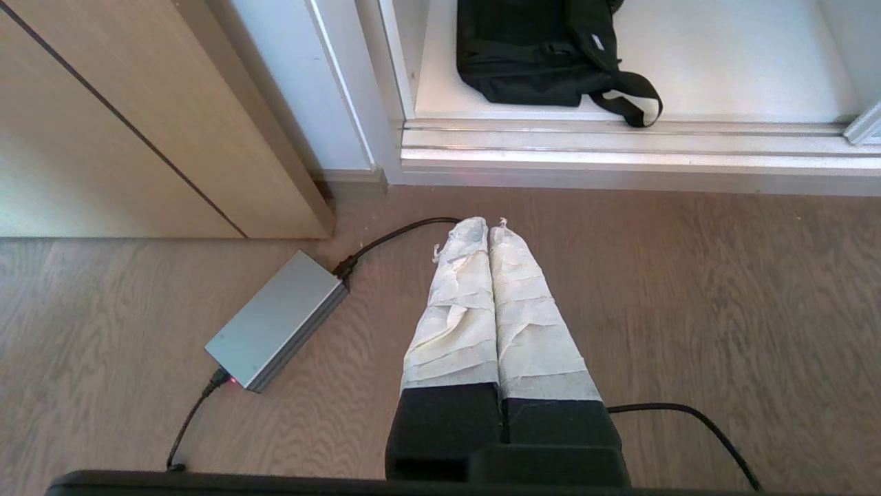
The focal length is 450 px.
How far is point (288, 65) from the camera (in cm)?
59.3
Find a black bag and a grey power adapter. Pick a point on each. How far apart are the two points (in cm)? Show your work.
Black bag: pixel (537, 45), depth: about 76.8 cm
Grey power adapter: pixel (255, 345), depth: about 70.2 cm
Gap in the image plane: about 68.1 cm
Depth gap = 76.8 - 70.2 = 6.6 cm
Straight-line distance = sqrt(gap in the image plane^2 + depth gap^2) = sqrt(68.1^2 + 6.6^2) = 68.4 cm
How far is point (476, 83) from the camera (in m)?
0.813
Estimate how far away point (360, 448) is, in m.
0.682
